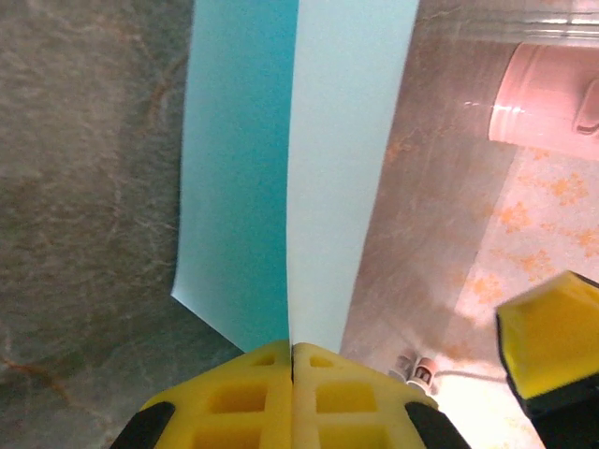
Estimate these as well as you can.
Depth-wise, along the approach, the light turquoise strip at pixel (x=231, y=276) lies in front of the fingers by 1.2 cm.
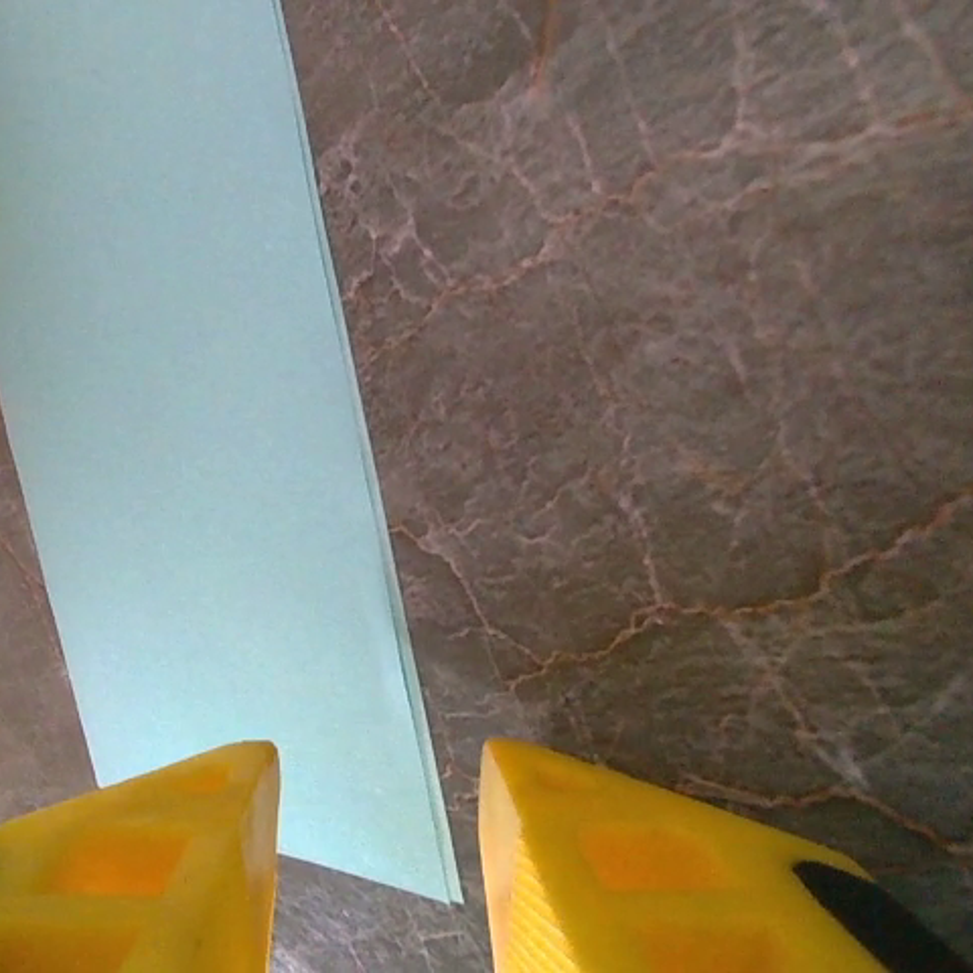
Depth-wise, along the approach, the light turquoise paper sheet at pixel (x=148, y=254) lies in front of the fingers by 6.0 cm.
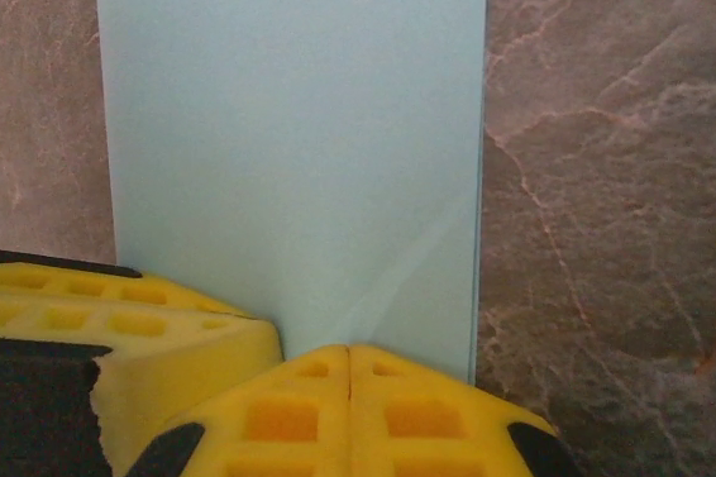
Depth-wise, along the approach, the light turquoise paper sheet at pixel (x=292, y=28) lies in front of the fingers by 1.0 cm.
